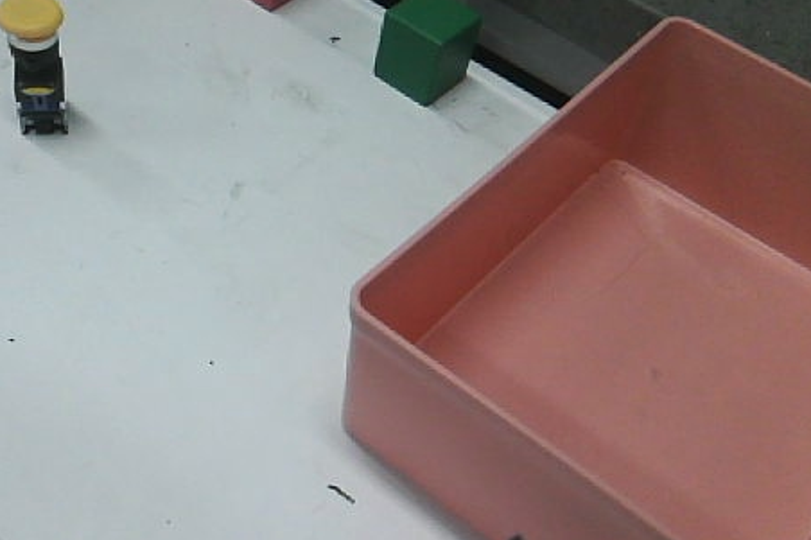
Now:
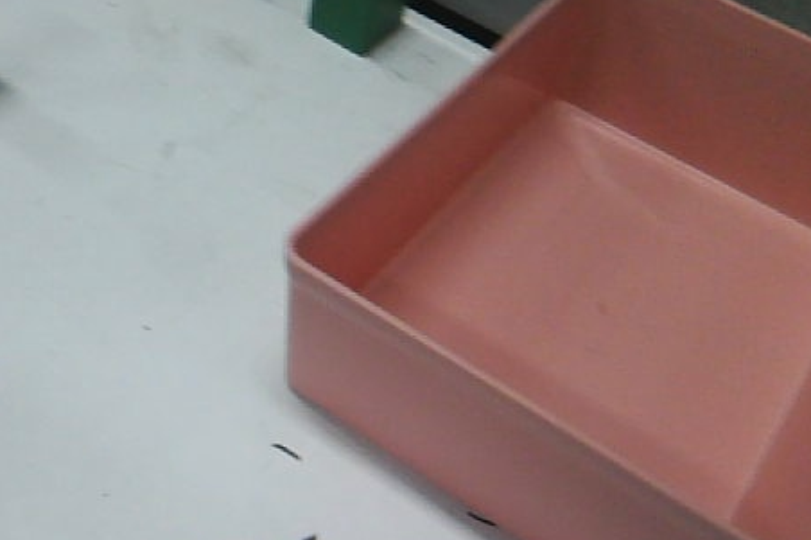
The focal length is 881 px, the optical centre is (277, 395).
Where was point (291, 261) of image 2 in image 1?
[355, 311]
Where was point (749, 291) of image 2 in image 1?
[801, 360]
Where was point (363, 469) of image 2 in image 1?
[410, 515]
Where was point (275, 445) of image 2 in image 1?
[330, 487]
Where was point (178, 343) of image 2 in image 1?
[238, 380]
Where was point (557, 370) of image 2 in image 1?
[605, 428]
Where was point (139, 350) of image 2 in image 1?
[200, 385]
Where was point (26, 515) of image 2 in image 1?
[87, 539]
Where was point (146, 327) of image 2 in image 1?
[208, 363]
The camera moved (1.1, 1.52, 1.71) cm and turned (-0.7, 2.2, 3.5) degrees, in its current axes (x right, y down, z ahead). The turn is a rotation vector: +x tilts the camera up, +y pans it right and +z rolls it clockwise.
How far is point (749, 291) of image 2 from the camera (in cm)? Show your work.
In image 1: (801, 360)
Lens distortion: small
Corrected for the turn = (801, 360) rotated by (0.7, -2.2, -3.5) degrees = (753, 320)
Shift in y = 320 − 291 = 29 px
Pixels from centre = 320 − 395 = -75 px
Depth = (focal length × move down − pixels from centre × move ahead) ÷ shift = (881 × 1.52 − (-75) × 1.71) ÷ 29 = (1339.12 − (-128.25)) ÷ 29 = 1467.37 ÷ 29 = 50.6 cm
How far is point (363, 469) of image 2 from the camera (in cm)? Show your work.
In image 1: (410, 515)
Lens distortion: small
Corrected for the turn = (410, 515) rotated by (0.7, -2.2, -3.5) degrees = (382, 496)
Shift in y = 496 − 469 = 27 px
Pixels from centre = 496 − 395 = 101 px
Depth = (focal length × move down − pixels from centre × move ahead) ÷ shift = (881 × 1.52 − 101 × 1.71) ÷ 27 = (1339.12 − 172.71) ÷ 27 = 1166.41 ÷ 27 = 43.2 cm
